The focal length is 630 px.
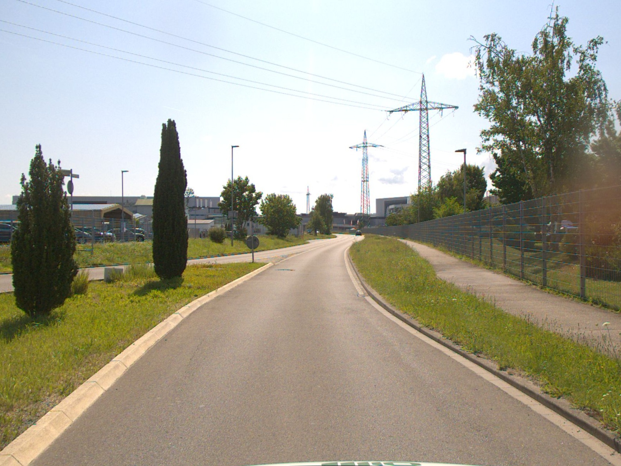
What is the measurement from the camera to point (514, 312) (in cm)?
1096

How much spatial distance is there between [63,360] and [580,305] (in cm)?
900

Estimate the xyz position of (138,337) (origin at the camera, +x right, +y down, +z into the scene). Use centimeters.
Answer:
(-245, 142, 908)

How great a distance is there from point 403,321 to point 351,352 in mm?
2907

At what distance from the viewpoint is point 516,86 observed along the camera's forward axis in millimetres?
22993

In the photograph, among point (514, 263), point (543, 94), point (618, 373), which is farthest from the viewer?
point (543, 94)

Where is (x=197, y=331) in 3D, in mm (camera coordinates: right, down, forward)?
(-1755, 1466, 9835)

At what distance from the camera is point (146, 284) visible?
54.4ft

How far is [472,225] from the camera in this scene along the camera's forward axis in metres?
26.9

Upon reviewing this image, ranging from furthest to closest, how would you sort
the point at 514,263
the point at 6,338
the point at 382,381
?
the point at 514,263 → the point at 6,338 → the point at 382,381

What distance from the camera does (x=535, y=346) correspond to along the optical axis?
694cm

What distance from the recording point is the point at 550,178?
23363 millimetres

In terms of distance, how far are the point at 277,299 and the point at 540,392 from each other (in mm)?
9090

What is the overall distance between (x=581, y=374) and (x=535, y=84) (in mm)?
18235

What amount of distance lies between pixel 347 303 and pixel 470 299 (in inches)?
115

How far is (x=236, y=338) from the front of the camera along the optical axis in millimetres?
9201

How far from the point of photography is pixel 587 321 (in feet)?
31.7

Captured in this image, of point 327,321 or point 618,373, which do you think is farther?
point 327,321

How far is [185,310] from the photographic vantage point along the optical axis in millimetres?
11654

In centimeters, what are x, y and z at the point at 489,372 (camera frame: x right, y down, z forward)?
(194, 144, 671)

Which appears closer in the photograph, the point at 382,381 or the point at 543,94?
the point at 382,381

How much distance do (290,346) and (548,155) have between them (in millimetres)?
17817

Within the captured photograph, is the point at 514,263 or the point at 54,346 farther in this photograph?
the point at 514,263
